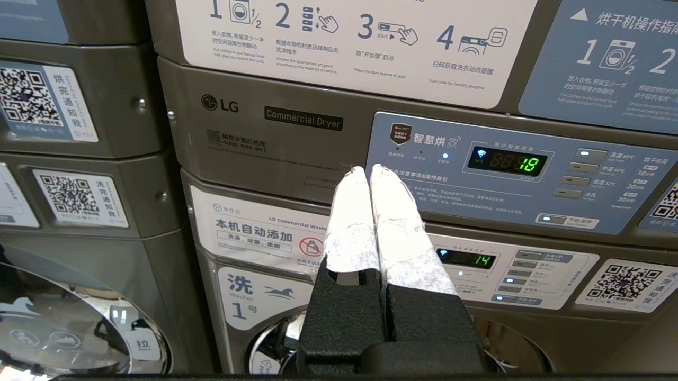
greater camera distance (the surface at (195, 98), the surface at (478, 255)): The surface at (478, 255).
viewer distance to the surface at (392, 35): 27.2 cm.
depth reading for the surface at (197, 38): 29.9 cm.
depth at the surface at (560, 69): 27.4 cm.
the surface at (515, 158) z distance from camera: 32.2 cm.
